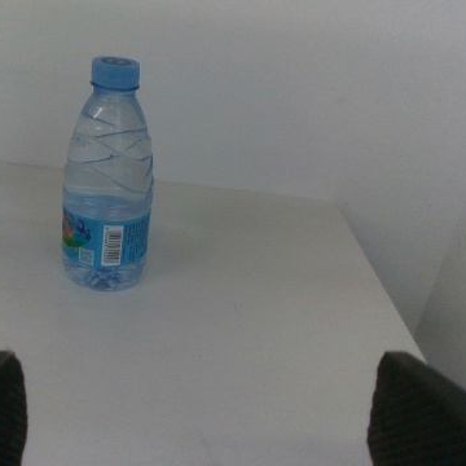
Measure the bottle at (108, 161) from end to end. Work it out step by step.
Actual size ≈ 17.1 cm
Edge pixels: (105, 289), (112, 57)
Size in the image = √((112 − 105)² + (289 − 57)²) = 232 px
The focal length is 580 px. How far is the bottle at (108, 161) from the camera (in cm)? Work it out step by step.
Depth = focal length × actual size ÷ size in the image = 580 × 17.1 ÷ 232 = 42.8 cm
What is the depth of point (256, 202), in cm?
65.6
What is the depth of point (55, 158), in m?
0.639
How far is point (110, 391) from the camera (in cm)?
35.3
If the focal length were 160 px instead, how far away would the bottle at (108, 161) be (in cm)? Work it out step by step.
Depth = focal length × actual size ÷ size in the image = 160 × 17.1 ÷ 232 = 11.8 cm
